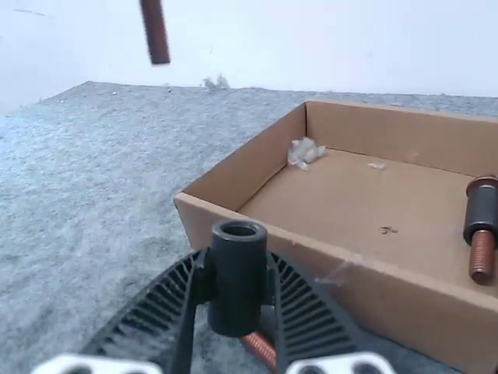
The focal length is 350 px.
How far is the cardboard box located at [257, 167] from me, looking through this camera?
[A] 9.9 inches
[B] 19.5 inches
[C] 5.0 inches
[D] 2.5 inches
[A] 9.9 inches
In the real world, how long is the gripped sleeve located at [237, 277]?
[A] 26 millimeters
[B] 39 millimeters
[B] 39 millimeters
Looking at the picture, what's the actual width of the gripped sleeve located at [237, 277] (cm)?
1.7 centimeters
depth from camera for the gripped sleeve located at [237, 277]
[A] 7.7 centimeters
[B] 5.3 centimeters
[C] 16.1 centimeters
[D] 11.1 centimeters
[D] 11.1 centimeters
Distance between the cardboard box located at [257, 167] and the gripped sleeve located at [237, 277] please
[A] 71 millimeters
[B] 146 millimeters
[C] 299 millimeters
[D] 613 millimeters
[B] 146 millimeters
